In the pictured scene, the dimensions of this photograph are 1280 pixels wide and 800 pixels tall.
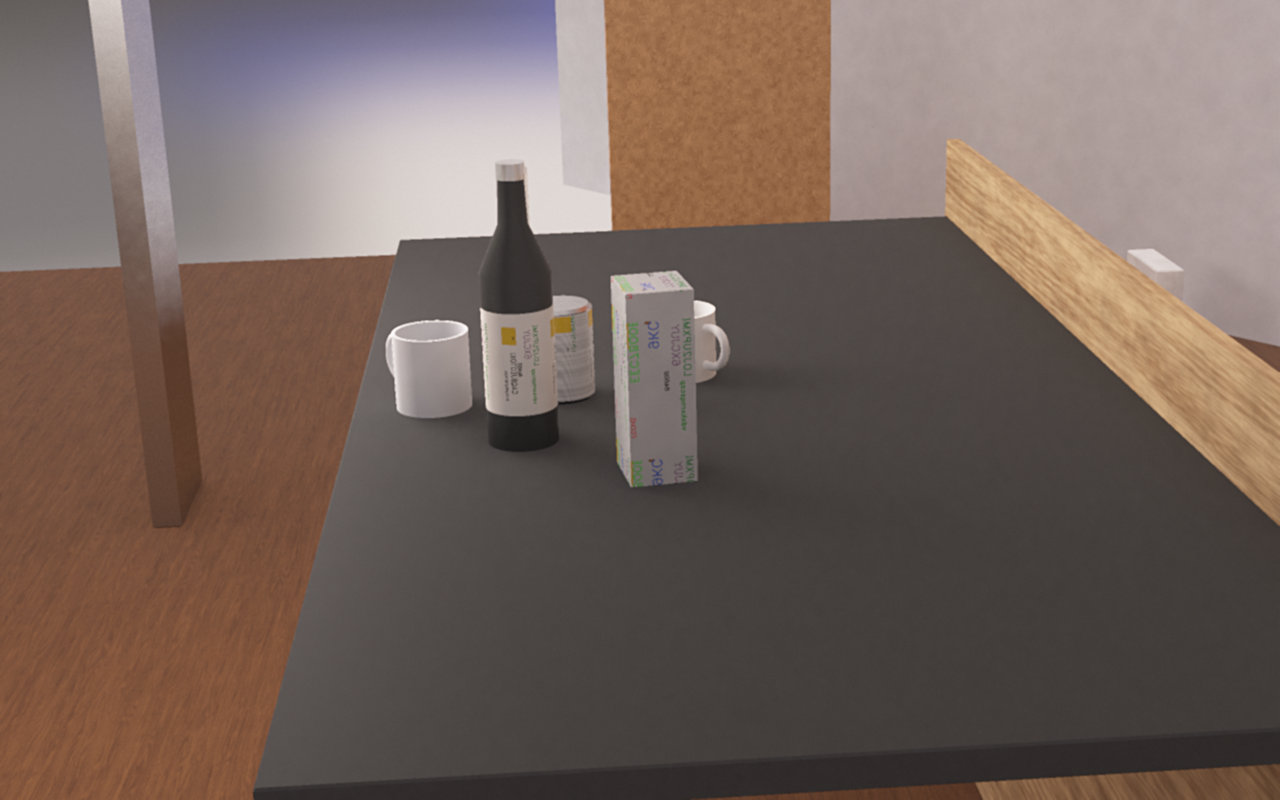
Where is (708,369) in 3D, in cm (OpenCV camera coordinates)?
(8.0, -3.6, 210.4)

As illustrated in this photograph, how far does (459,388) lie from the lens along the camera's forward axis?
6.628 ft

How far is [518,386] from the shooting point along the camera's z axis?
187.6cm

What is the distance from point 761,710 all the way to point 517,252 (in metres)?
0.667

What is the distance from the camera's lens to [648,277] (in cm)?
178.6

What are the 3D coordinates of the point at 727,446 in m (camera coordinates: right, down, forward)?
(0.092, 0.049, 1.897)

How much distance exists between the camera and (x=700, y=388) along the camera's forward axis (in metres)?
2.089

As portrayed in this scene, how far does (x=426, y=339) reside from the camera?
6.794ft

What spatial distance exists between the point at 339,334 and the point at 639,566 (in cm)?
405.4

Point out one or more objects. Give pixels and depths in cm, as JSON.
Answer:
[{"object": "mug", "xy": [430, 368], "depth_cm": 199.7}]

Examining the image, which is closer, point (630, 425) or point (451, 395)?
point (630, 425)

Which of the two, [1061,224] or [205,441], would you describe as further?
[205,441]

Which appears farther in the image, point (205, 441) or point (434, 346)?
point (205, 441)

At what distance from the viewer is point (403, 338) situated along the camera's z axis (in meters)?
2.053

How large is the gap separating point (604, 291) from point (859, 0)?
385.6 cm

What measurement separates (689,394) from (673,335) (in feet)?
0.207

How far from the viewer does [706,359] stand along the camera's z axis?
2.110m

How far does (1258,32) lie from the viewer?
4970 mm
